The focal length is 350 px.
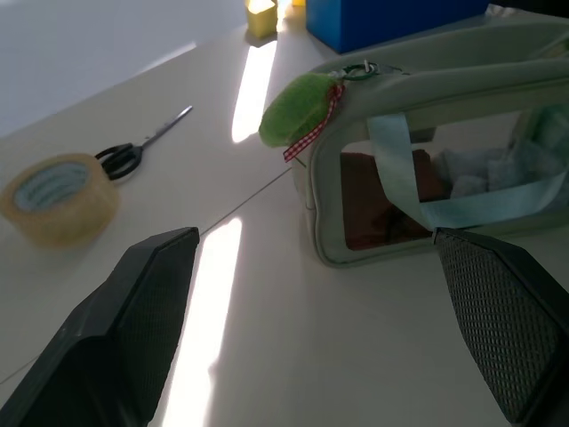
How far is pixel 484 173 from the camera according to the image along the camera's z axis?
0.314m

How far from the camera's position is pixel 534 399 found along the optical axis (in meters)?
0.063

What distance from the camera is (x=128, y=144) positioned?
1.459ft

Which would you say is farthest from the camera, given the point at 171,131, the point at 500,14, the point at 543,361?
the point at 500,14

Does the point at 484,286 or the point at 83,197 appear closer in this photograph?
the point at 484,286

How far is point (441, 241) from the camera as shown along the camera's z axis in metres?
0.100

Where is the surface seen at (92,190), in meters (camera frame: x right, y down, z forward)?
(-0.197, -0.025, 0.355)

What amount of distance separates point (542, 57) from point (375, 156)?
0.532 feet

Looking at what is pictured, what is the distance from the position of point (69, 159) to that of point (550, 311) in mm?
441

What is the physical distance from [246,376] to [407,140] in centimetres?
19.9

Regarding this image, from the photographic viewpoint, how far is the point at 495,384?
0.074 meters

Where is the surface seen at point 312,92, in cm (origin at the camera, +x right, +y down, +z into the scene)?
(1.6, -7.4, 21.1)

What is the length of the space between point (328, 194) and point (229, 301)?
12.5cm

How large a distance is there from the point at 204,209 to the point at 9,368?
20.7cm

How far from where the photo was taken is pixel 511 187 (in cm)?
29.0

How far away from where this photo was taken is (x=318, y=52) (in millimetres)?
599

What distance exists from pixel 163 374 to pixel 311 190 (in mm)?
192

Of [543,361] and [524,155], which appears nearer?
[543,361]

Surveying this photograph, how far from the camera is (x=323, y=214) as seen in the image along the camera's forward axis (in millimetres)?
269

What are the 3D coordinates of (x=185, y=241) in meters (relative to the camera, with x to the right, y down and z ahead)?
(-0.026, 0.007, 0.090)

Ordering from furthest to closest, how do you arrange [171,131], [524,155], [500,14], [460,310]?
[500,14]
[171,131]
[524,155]
[460,310]

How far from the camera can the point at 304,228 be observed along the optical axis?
1.131ft

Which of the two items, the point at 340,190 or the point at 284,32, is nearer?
the point at 340,190
